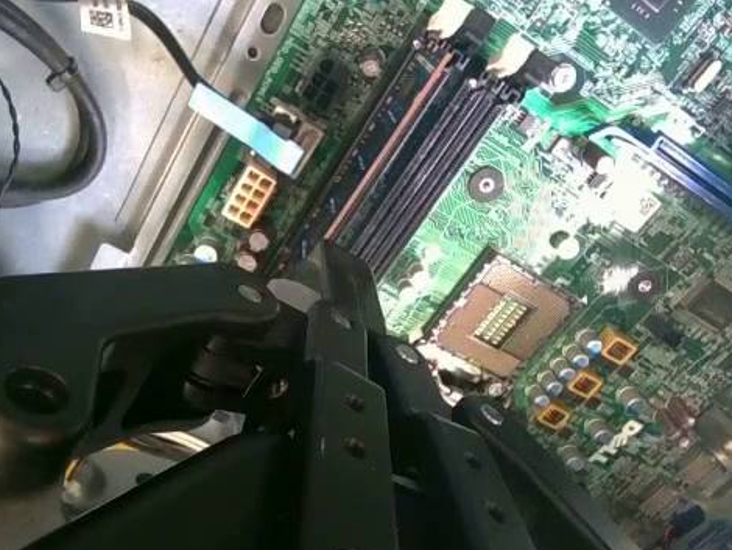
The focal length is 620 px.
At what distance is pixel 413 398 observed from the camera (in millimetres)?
109

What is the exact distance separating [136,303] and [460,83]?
0.425 feet

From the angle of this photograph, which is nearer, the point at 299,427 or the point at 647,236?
the point at 299,427

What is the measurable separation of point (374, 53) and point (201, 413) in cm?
12.3

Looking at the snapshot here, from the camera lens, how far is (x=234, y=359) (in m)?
0.105

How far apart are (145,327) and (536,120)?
0.153 meters

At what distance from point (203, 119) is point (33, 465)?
154mm

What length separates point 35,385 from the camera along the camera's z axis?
68 mm

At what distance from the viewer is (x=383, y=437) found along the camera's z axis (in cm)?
8.7

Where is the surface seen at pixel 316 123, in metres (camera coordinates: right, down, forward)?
(-0.015, -0.046, 0.188)

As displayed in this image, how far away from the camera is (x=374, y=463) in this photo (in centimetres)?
8.0

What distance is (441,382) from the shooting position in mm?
242

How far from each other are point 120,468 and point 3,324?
0.705 feet

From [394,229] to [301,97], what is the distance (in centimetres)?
5.2

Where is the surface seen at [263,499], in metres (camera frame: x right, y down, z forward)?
(-0.013, 0.028, 0.076)

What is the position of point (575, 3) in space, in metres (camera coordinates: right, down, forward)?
(0.061, -0.079, 0.186)

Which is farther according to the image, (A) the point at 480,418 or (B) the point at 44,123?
(B) the point at 44,123

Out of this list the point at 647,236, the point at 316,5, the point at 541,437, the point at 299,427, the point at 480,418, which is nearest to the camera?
the point at 299,427

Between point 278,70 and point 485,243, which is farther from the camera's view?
point 485,243

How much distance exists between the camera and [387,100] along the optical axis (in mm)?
181

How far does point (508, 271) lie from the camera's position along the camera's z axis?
0.223 meters

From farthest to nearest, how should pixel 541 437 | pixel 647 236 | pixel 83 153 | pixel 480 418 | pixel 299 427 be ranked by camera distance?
pixel 541 437 → pixel 647 236 → pixel 83 153 → pixel 480 418 → pixel 299 427

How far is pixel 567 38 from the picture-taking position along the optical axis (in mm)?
191
